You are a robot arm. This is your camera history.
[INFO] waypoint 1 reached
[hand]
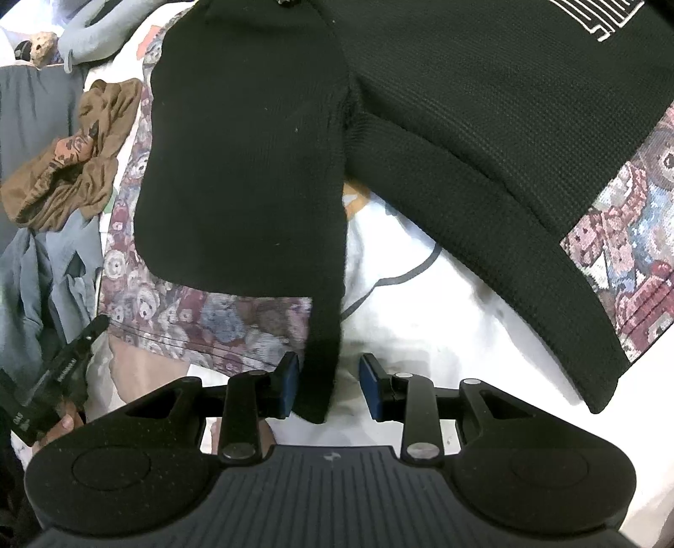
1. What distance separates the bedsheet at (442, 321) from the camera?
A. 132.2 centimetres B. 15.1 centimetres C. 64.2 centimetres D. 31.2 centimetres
B.
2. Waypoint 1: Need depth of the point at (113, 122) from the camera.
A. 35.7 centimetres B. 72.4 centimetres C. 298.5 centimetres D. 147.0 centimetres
A.
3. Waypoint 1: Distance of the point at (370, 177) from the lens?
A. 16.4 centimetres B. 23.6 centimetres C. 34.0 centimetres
A.
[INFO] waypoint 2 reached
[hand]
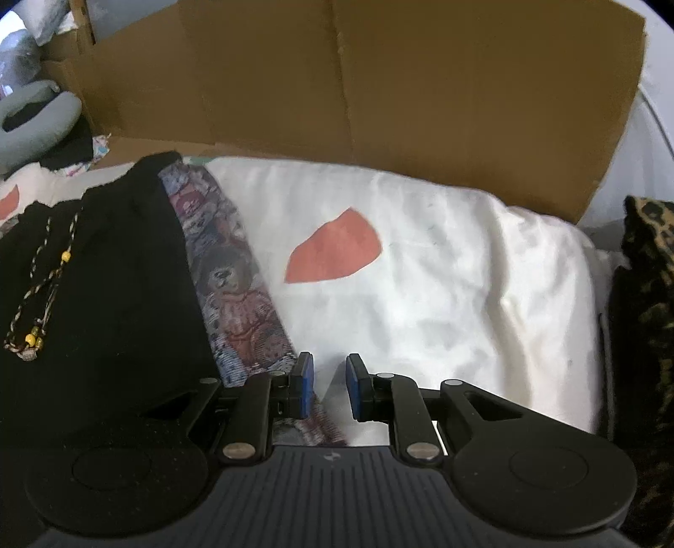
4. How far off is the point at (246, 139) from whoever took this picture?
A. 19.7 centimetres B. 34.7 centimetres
B.
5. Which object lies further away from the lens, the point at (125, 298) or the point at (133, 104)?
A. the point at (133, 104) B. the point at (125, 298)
A.
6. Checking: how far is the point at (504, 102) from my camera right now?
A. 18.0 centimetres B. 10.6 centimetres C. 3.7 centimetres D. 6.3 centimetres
A.
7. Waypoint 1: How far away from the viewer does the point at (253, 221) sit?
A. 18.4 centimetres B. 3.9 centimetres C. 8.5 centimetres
A.
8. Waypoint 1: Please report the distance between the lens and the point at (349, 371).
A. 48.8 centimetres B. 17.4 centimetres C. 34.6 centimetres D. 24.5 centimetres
B.
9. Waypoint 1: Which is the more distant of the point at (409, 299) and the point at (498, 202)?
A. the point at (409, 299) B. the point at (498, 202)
A.
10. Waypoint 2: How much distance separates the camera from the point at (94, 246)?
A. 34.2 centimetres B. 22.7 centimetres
B.
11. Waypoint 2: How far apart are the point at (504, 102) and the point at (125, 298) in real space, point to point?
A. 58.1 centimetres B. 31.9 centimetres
B.
